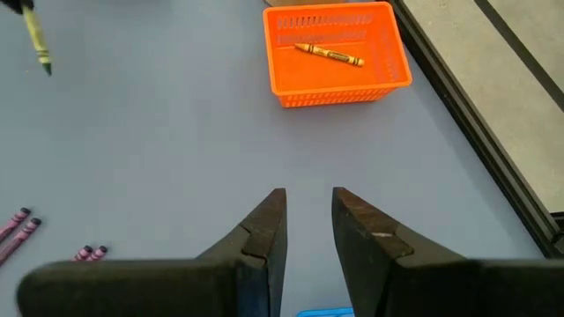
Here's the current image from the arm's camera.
**Question:** Would the purple crayon seen at (32, 224) need to move right or left in this photo to end up aligned with the gripper?
[a] left [b] right
**Answer:** [b] right

**Question:** Where the yellow crayon seen at (308, 47) currently is, that's where the purple crayon seen at (32, 224) should go; what's the move in the camera's left/right, up/down and forward/back directions?
[a] left 29 cm, down 21 cm and forward 7 cm [b] right 29 cm, up 21 cm and forward 7 cm [c] left 29 cm, up 21 cm and forward 7 cm [d] right 29 cm, down 21 cm and forward 7 cm
**Answer:** [b] right 29 cm, up 21 cm and forward 7 cm

